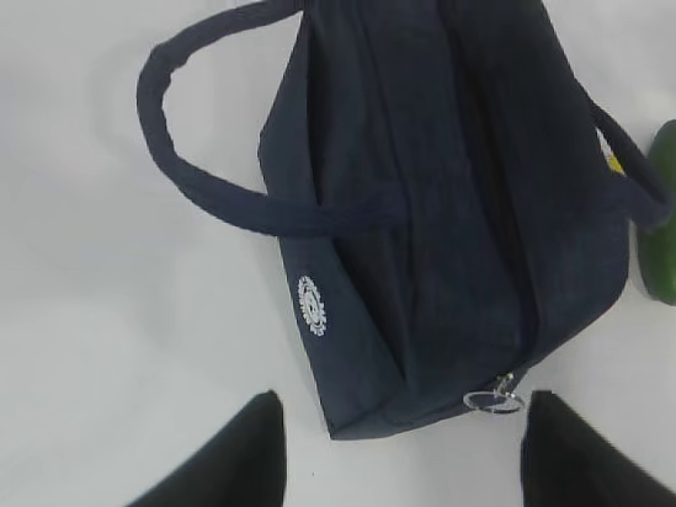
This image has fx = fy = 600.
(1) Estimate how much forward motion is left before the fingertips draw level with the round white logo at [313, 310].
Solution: 196 mm
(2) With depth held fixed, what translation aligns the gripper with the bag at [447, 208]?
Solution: 17 mm to the right and 14 mm up
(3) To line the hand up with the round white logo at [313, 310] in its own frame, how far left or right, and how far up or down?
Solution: 47 mm to the left and 62 mm down
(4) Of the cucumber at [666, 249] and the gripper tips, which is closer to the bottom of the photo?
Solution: the gripper tips
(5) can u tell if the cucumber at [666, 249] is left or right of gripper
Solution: right
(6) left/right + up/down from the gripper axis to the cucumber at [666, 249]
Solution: 198 mm to the right and 71 mm down
